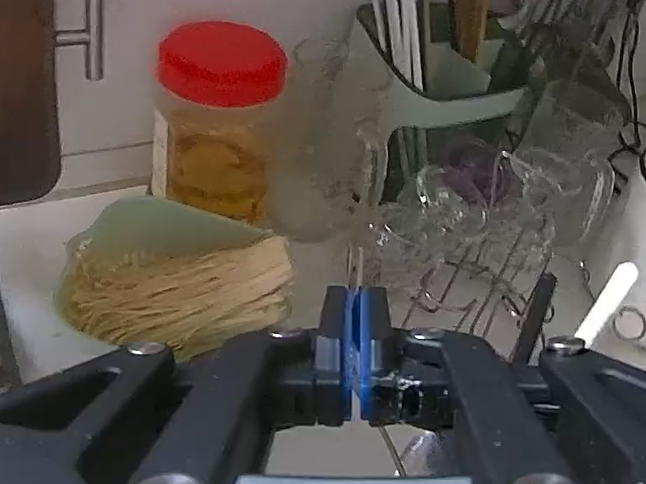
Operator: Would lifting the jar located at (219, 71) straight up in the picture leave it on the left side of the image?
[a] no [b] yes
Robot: [b] yes
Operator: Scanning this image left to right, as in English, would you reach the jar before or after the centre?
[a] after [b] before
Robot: [b] before
